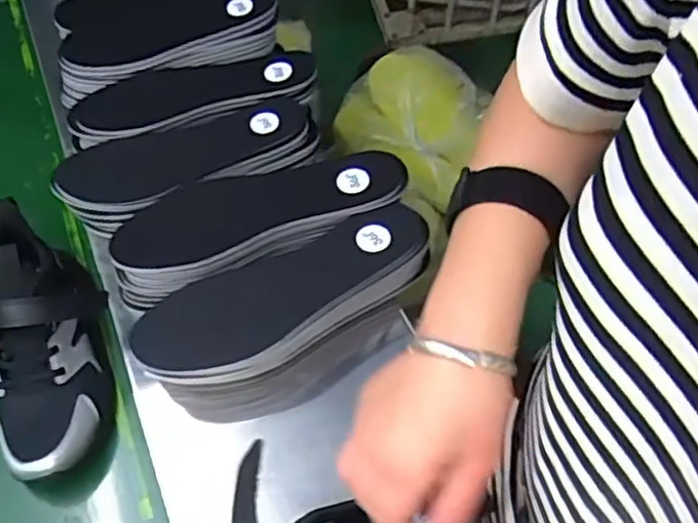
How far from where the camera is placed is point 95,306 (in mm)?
501

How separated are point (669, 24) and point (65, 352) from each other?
446mm

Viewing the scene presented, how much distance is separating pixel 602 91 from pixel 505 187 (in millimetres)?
60

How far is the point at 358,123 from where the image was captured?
3.842 ft

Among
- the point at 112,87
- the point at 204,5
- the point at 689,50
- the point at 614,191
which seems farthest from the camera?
the point at 204,5

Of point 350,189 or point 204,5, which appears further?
point 204,5

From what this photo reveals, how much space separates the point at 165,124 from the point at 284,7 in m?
1.68

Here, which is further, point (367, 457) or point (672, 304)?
point (367, 457)

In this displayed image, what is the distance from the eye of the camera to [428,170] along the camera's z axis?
1157mm

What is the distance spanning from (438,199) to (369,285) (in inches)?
25.81

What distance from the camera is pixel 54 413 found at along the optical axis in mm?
471

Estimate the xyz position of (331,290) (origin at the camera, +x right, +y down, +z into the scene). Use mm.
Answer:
(-16, 24, 499)

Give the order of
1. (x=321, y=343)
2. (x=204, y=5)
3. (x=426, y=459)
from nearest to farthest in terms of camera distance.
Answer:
(x=426, y=459) < (x=321, y=343) < (x=204, y=5)

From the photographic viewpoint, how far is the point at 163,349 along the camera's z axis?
45.9 centimetres

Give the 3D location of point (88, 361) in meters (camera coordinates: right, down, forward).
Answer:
(-0.216, 0.083, 0.507)

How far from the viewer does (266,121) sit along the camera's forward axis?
0.61 metres

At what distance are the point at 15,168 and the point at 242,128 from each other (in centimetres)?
25.3

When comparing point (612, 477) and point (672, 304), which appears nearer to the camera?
point (672, 304)

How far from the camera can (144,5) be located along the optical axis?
72.3 centimetres

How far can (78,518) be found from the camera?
1.545 ft

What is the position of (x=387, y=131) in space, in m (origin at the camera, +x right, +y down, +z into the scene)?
(0.062, -0.224, 1.159)

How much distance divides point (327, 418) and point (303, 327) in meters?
0.08

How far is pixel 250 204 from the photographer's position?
0.54 metres
